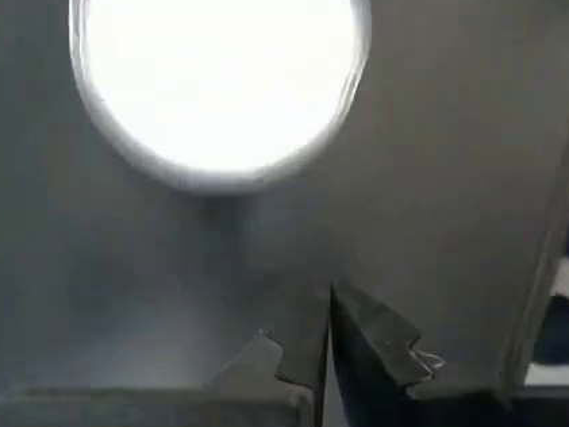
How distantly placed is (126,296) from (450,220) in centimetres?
13.0

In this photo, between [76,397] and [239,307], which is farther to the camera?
[239,307]

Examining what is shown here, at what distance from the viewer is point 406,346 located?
6.9 centimetres

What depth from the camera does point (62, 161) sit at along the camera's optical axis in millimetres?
151

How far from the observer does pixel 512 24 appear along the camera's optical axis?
0.604 ft

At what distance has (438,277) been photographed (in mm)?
178

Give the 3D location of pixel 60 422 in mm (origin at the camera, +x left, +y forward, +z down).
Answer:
(18, 35, 17)

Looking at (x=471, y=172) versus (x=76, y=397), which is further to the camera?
(x=471, y=172)

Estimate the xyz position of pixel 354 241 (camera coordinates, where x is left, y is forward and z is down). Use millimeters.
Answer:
(-28, 171, 11)

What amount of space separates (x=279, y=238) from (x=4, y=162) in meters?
0.10

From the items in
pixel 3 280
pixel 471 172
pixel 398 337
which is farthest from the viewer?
pixel 471 172

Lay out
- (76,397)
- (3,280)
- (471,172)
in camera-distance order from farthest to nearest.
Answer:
(471,172) > (3,280) > (76,397)

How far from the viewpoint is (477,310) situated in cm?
18.1

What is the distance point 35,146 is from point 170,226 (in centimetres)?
5.2

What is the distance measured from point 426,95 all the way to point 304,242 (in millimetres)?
78

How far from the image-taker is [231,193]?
0.532 ft

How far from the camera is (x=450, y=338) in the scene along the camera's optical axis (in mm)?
179

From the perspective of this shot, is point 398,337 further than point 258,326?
No

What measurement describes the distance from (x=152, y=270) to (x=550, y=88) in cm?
18.2

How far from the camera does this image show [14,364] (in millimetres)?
148

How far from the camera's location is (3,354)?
147 mm

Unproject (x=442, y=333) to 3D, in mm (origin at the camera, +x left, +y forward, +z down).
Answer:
(-65, 178, 49)

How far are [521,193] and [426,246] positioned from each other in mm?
49
